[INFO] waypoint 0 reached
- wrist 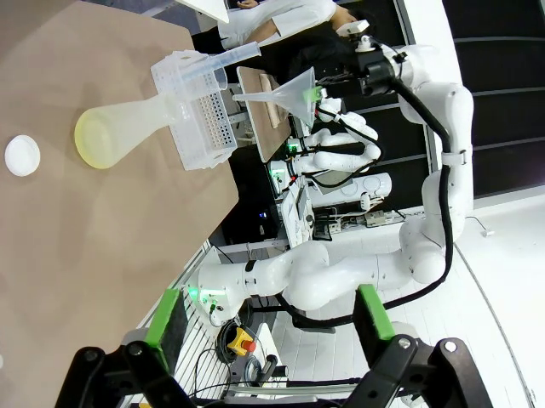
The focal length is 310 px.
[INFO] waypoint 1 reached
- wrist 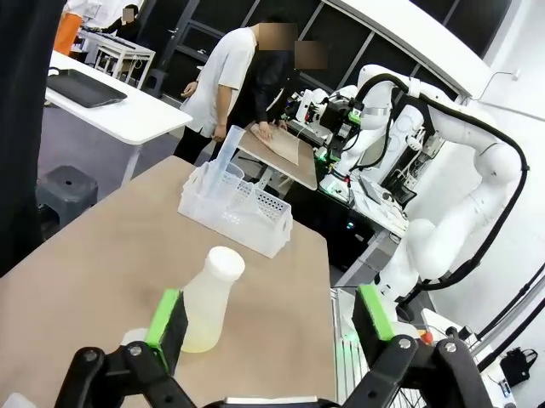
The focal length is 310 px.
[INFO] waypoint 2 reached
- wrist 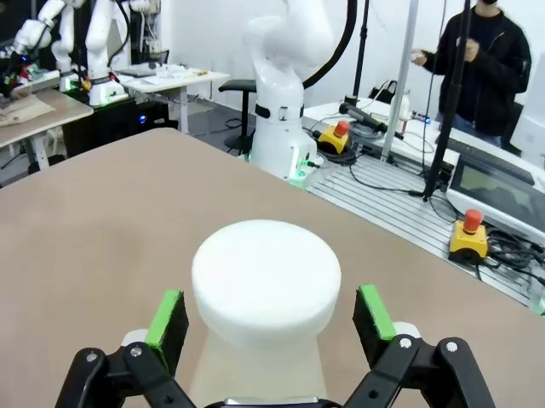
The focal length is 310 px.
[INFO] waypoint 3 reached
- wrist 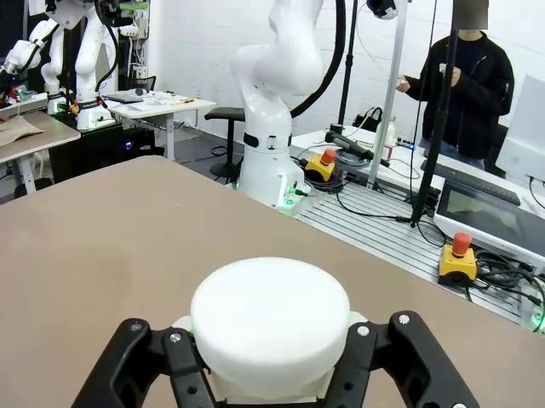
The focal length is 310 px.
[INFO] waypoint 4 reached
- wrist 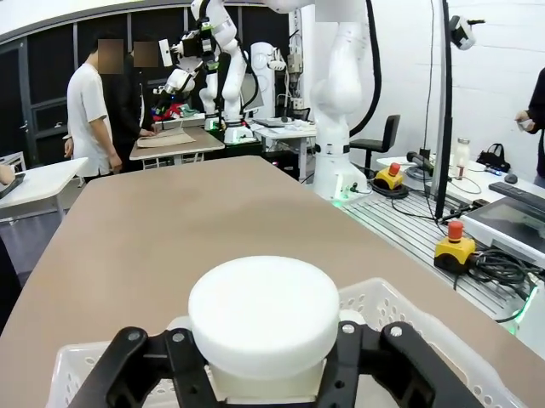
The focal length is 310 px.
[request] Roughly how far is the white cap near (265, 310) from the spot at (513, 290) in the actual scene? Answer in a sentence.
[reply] They're about 70 cm apart.
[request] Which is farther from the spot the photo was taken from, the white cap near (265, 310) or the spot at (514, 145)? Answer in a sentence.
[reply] The spot at (514, 145) sits farther back.
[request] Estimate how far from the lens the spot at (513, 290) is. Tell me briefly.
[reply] Estimated at 51 cm.
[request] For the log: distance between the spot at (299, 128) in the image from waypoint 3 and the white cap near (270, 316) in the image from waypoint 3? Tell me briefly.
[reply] Looks like 300 cm.
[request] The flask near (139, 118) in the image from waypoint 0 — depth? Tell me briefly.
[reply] 56 cm or so.
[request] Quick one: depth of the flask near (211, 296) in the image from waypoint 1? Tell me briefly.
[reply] Looks like 40 cm.
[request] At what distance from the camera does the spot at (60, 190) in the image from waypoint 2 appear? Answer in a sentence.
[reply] It's roughly 45 cm from the lens.
